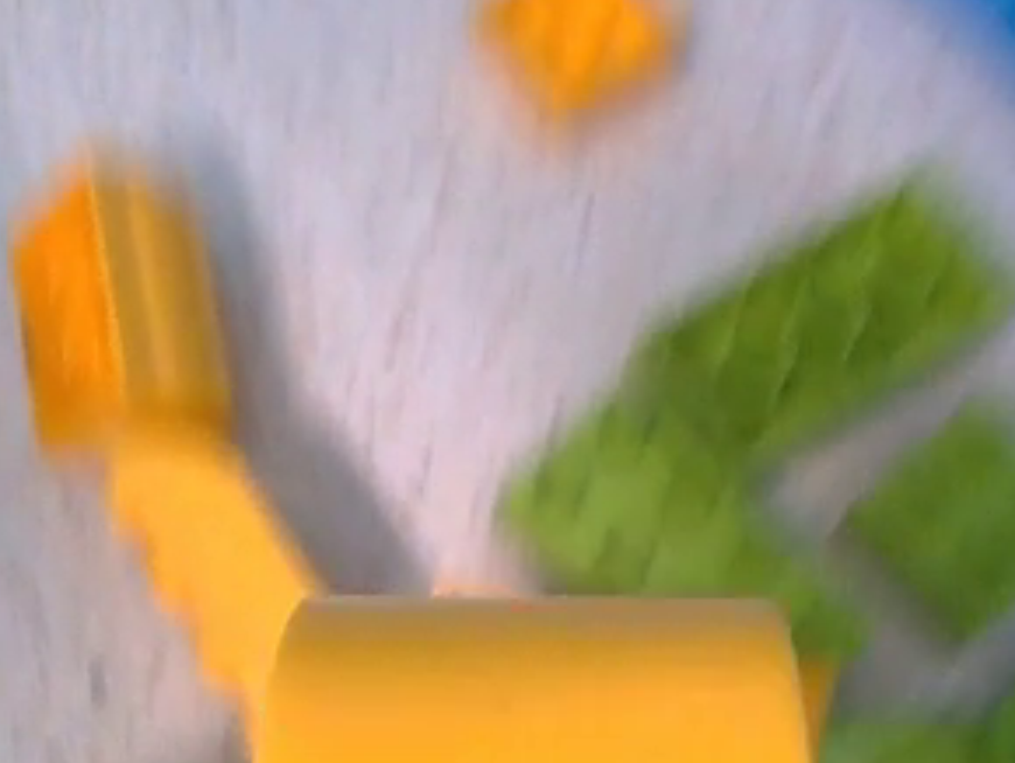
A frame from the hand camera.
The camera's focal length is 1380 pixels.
sensor-to-lime green brick at (x=848, y=313) distance: 245 millimetres
sensor-to-lime green lego at (x=974, y=519) distance: 238 millimetres
gripper opening for the lime green brick at (x=848, y=313): 32 millimetres
3D distance between the lime green brick at (x=848, y=313) and the lime green lego at (x=974, y=519): 43 millimetres
the lime green brick at (x=848, y=313) actual length: 63 millimetres
